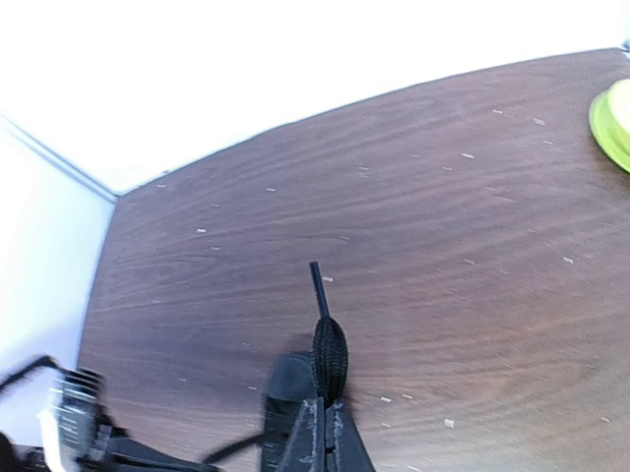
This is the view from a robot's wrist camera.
The depth of the point at [182, 323] is 45.4 centimetres.
In this photo, of the point at [567, 292] and the point at [448, 154], the more distant one is the point at [448, 154].
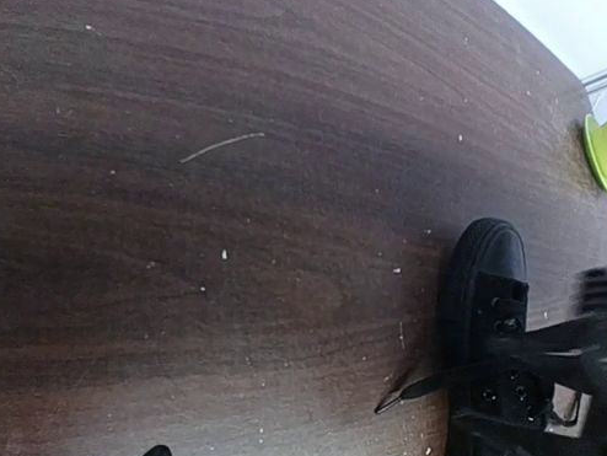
The depth of the point at [128, 196] is 19.2 centimetres.
In this photo, of the point at [382, 87] and the point at [197, 449], the more distant one is the point at [382, 87].
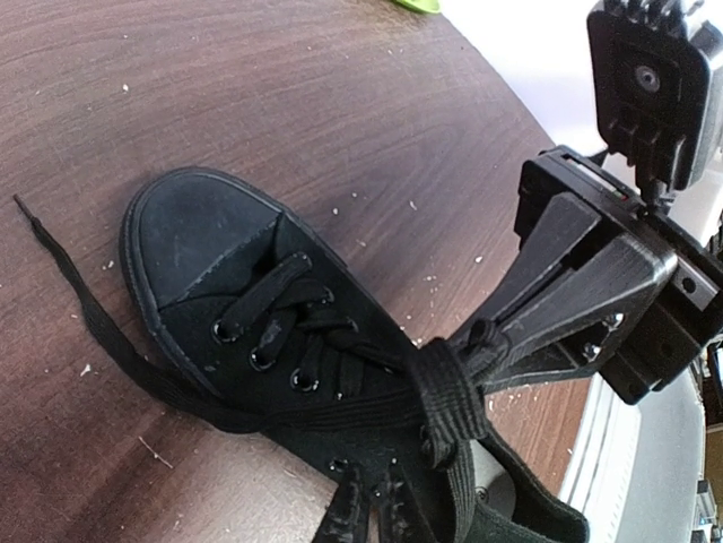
The depth of the point at [584, 307] is 9.9 centimetres.
In this photo, of the point at [677, 476] and the point at [467, 184], the more distant one is the point at [677, 476].
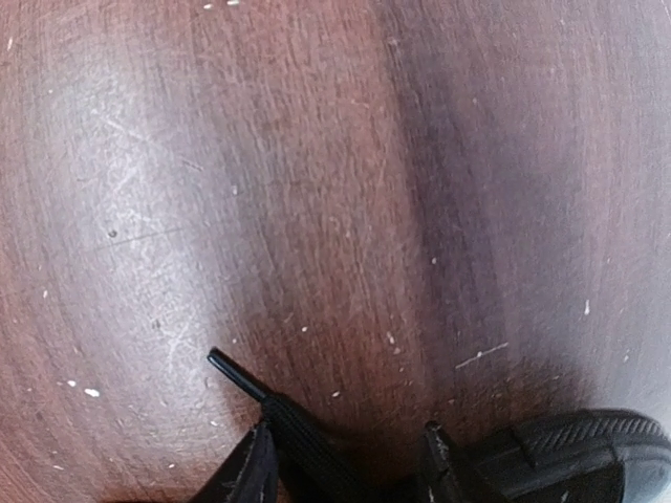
The depth of the point at [198, 399] is 8.7 centimetres.
In this photo, of the point at [497, 274] and the point at [640, 345], the more distant one is the point at [640, 345].
